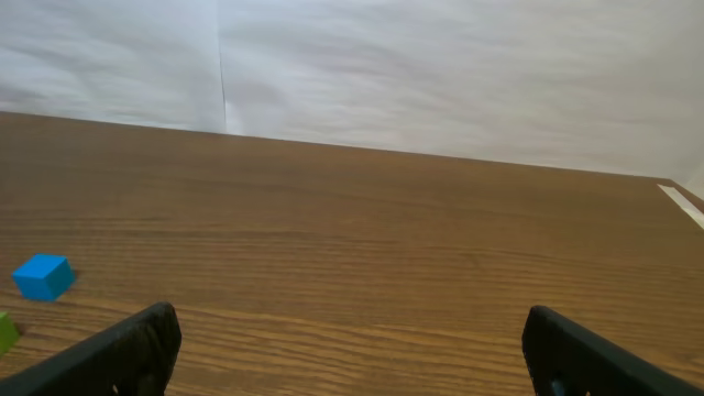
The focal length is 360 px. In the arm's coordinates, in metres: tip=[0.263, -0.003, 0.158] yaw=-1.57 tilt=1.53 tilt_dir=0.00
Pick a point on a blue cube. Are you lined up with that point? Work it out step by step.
Blue cube: pixel (42, 276)
Going straight down, the gripper lands: below the picture
Offset right in the picture: about -0.243 m
Offset up in the picture: about 0.143 m
Picture right, in the arm's axes = (cos(yaw), sin(yaw)) = (cos(-1.57), sin(-1.57)) = (0.001, -1.000)
Picture up, in the arm's axes = (-sin(yaw), cos(yaw)) = (1.000, 0.001)
Move = offset right * picture right + offset up * picture up = -0.243 * (0.001, -1.000) + 0.143 * (1.000, 0.001) = (0.143, 0.243) m
Target = tip + move = (0.263, -0.003) + (0.143, 0.243) = (0.406, 0.240) m
Length of the move = sqrt(0.143^2 + 0.243^2) = 0.282 m
Lined up (within 0.02 m)? 0.282 >= 0.02, so no
